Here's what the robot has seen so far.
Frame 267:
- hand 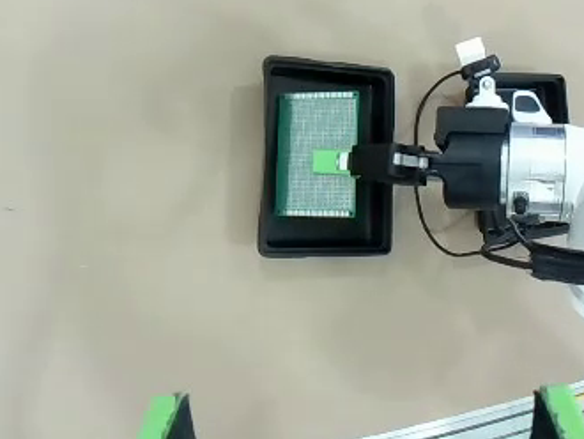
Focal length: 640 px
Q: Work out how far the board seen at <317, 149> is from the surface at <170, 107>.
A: 0.149 metres
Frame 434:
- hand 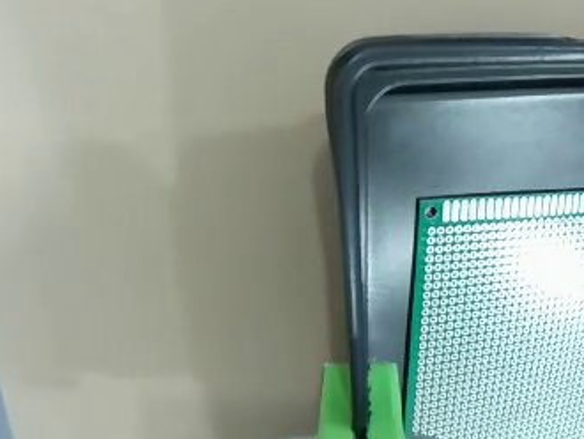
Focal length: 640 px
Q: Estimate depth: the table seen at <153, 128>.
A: 0.145 metres
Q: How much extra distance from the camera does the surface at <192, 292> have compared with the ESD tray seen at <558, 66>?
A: 0.044 metres
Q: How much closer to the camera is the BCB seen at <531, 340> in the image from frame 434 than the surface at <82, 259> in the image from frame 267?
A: 0.418 metres
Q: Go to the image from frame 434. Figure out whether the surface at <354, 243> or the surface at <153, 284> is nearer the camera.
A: The surface at <354, 243>
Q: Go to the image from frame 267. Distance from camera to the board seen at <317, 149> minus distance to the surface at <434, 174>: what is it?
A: 0.090 metres
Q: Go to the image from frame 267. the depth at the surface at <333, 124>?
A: 0.634 metres
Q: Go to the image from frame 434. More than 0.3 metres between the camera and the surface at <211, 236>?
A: No
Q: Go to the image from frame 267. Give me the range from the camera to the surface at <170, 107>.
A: 0.598 metres
